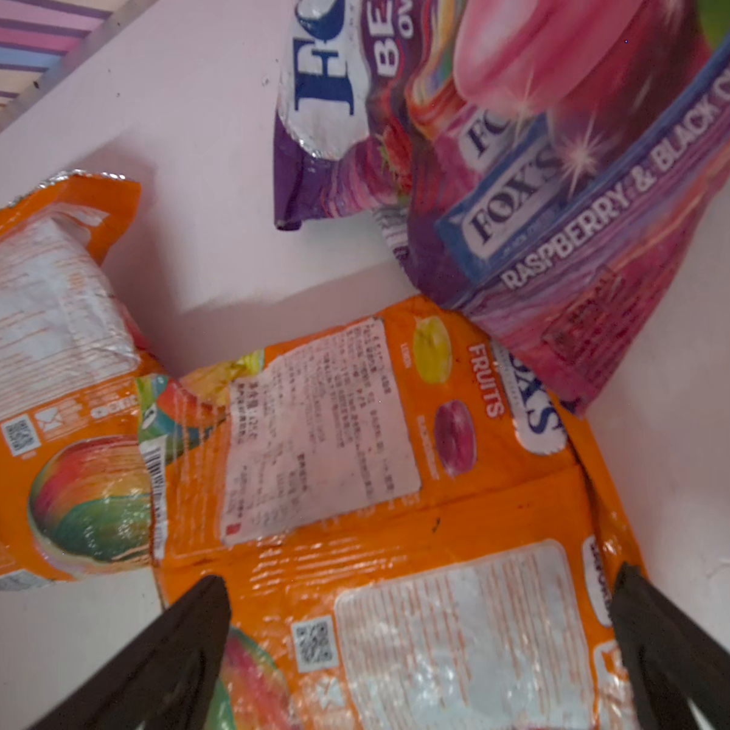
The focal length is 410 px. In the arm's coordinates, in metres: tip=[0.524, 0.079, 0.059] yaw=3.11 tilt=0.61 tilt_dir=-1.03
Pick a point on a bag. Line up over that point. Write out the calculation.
Bag: pixel (536, 135)
Going straight down, the gripper lands at: (426, 572)
Error right in the picture ≈ 0.030 m
Error up in the picture ≈ 0.096 m
Picture right, in the arm's axes = (cos(yaw), sin(yaw)) = (cos(3.11), sin(3.11)) = (-1.000, 0.032)
Picture up, in the arm's axes = (-sin(yaw), cos(yaw)) = (-0.032, -1.000)
Move = error right × picture right + error up × picture up = 0.030 × (-1.000, 0.032) + 0.096 × (-0.032, -1.000) = (-0.033, -0.095) m
Goal = tip + move = (0.524, 0.079) + (-0.033, -0.095) = (0.491, -0.016) m
Length of the move = √((-0.033)² + (-0.095)²) = 0.101 m
Lined up already (within 0.02 m)? 0.101 ≥ 0.02, so no
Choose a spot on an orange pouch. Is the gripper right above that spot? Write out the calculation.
Orange pouch: pixel (17, 358)
Going straight down, the gripper lands at: (426, 572)
Error right in the picture ≈ -0.149 m
Error up in the picture ≈ 0.054 m
Picture right, in the arm's axes = (cos(yaw), sin(yaw)) = (cos(3.11), sin(3.11)) = (-1.000, 0.032)
Picture up, in the arm's axes = (-sin(yaw), cos(yaw)) = (-0.032, -1.000)
Move = error right × picture right + error up × picture up = -0.149 × (-1.000, 0.032) + 0.054 × (-0.032, -1.000) = (0.147, -0.059) m
Goal = tip + move = (0.524, 0.079) + (0.147, -0.059) = (0.671, 0.020) m
Length of the move = √(0.147² + (-0.059)²) = 0.158 m
Lined up (within 0.02 m)? 0.158 ≥ 0.02, so no
